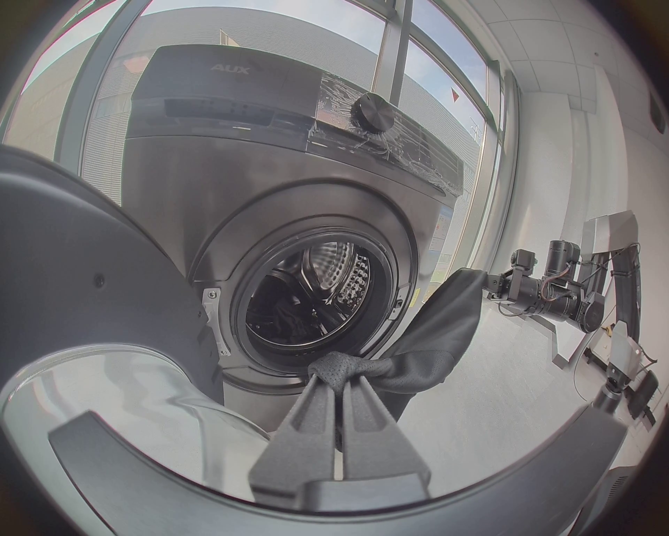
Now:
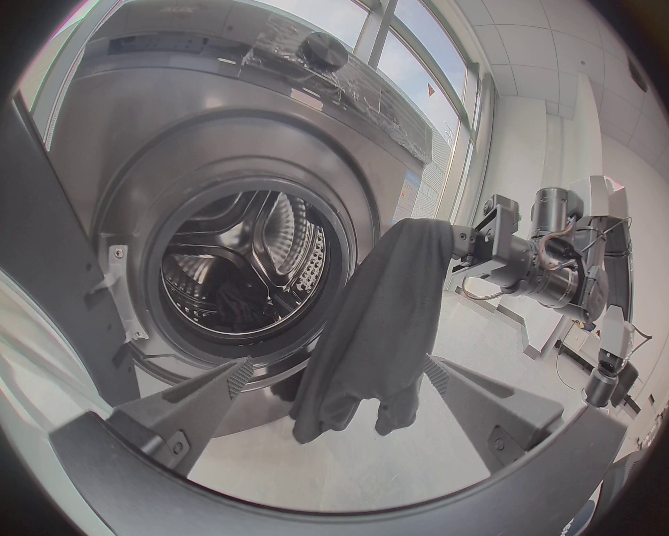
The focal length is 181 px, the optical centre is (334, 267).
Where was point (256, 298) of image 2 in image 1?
[305, 312]
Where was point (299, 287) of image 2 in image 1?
[341, 300]
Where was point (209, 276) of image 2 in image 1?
[261, 292]
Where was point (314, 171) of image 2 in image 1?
[367, 222]
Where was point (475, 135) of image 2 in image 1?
[502, 136]
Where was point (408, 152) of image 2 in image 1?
[442, 191]
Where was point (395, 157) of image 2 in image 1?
[432, 197]
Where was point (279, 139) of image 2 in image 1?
[341, 200]
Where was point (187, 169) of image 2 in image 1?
[271, 230]
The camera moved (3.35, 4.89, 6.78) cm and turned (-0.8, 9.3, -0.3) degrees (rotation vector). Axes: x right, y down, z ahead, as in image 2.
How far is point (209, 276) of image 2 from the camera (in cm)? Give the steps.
Match in image 1: (261, 292)
Lens distortion: too large to triangulate
Depth by eye ~ 44.5 cm
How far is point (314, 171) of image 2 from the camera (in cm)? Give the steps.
Match in image 1: (367, 222)
Lens distortion: too large to triangulate
Depth by eye ~ 22.3 cm
